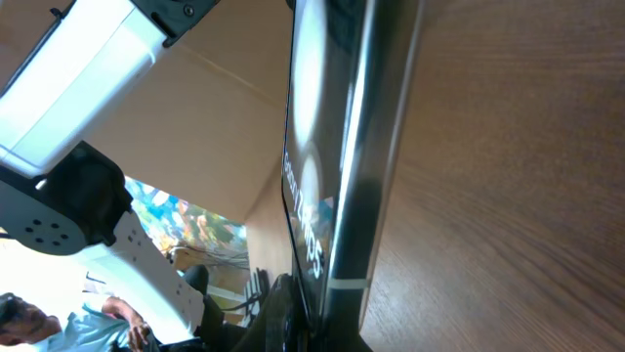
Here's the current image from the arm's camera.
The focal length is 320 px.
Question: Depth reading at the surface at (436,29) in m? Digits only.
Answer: 0.501

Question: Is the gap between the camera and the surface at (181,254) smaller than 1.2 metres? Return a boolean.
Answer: False

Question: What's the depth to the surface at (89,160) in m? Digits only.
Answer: 0.327

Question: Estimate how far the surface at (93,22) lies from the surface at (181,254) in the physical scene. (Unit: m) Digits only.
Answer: 2.622

